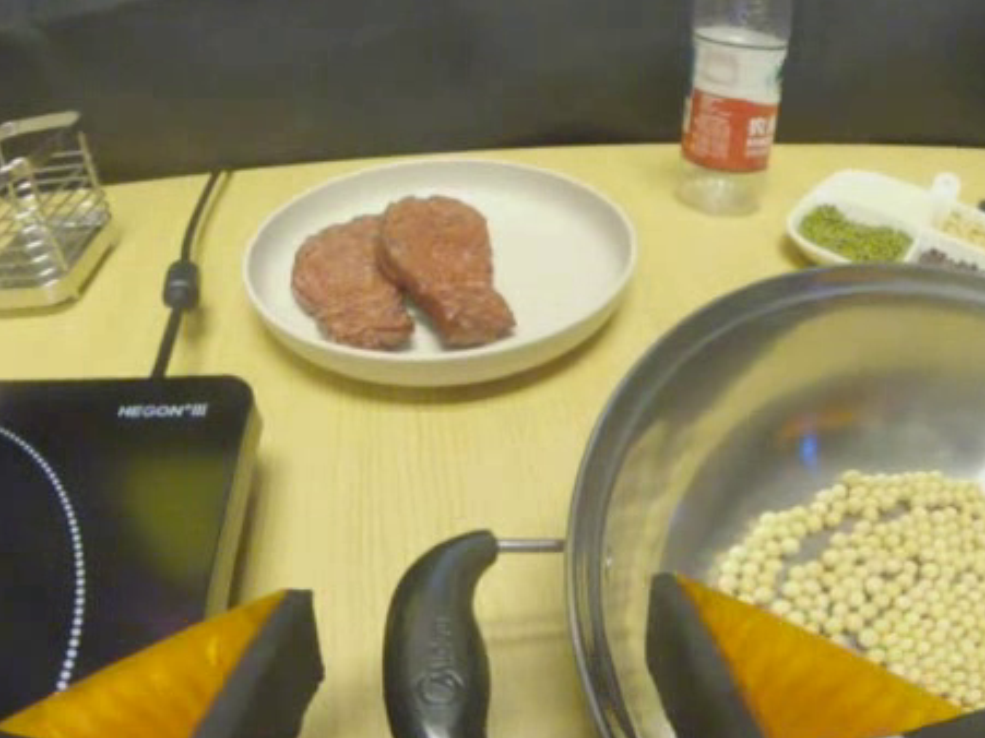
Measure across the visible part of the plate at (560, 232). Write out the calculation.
True span ≈ 21.4 cm
Edges: (245, 272), (630, 272)
Apparent span = 630 − 245 = 385 px
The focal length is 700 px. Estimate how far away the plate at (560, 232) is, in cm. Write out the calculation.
Depth = focal length × true span ÷ apparent span = 700 × 21.4 ÷ 385 = 38.9 cm
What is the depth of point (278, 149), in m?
0.542
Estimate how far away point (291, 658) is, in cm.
12.5
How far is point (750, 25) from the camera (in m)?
0.364
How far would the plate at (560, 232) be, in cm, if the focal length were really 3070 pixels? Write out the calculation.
Depth = focal length × true span ÷ apparent span = 3070 × 21.4 ÷ 385 = 170.6 cm
